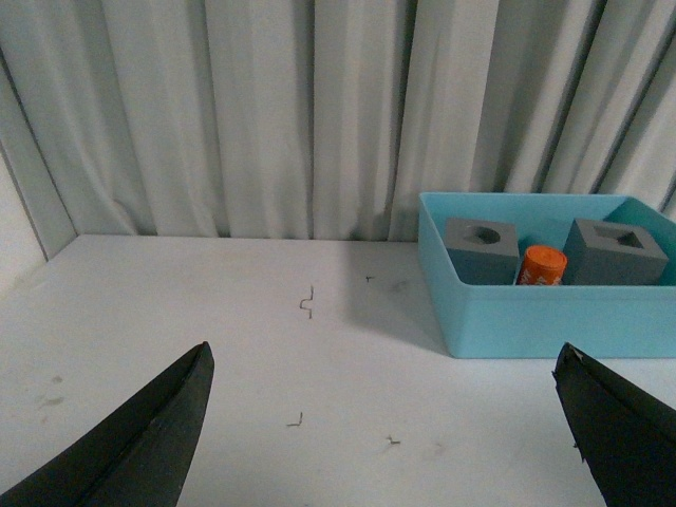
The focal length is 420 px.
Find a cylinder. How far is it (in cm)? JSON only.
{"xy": [542, 264], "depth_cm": 48.6}
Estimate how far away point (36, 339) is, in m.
0.481
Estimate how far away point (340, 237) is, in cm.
68.4
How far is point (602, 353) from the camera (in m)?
0.455
